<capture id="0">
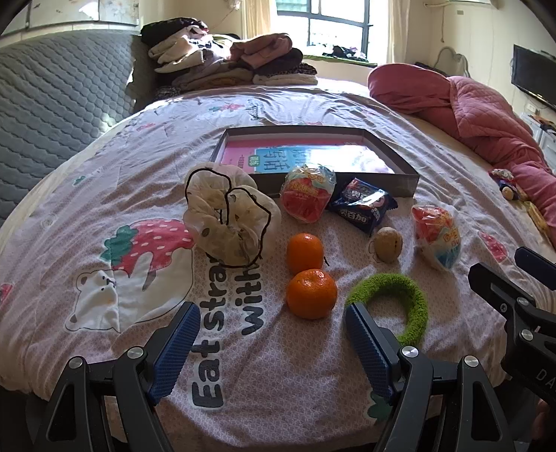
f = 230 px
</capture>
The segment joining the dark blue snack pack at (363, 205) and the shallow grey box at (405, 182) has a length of 11.7 centimeters.
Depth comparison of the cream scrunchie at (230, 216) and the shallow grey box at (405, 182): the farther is the shallow grey box.
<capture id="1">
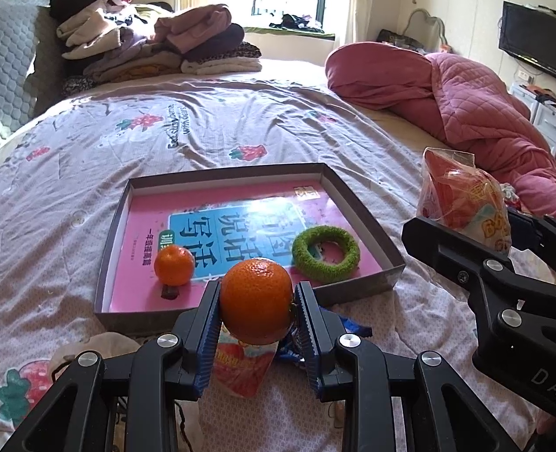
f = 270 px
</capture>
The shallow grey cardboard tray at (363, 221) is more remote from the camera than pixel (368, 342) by 26.2 centimeters.
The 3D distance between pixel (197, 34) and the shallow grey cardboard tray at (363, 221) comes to 112.8 centimeters.
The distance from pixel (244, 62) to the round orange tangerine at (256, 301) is 128.9 centimeters.
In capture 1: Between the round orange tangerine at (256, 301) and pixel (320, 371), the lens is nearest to pixel (320, 371).
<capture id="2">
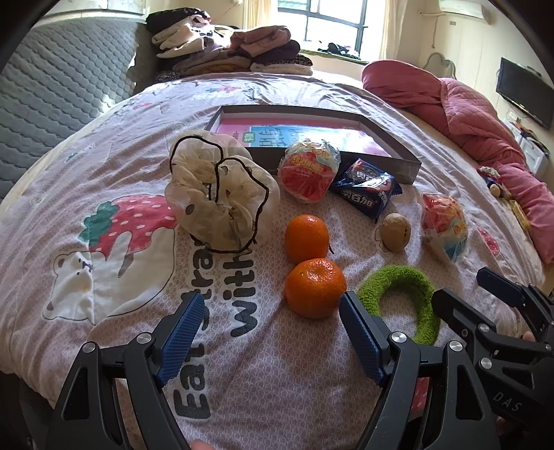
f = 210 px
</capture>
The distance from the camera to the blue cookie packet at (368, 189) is 18.9 centimeters.
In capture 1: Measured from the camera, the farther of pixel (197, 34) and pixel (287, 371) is pixel (197, 34).
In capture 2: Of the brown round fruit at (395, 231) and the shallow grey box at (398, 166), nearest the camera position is the brown round fruit.
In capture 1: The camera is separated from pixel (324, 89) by 85.5 centimeters.
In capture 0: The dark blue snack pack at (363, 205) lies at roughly 23.6 centimeters from the camera.
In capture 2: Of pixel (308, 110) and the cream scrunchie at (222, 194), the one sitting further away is pixel (308, 110).
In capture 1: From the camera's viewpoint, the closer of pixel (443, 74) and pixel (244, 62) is pixel (443, 74).
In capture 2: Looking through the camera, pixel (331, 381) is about 10.6 centimeters away.
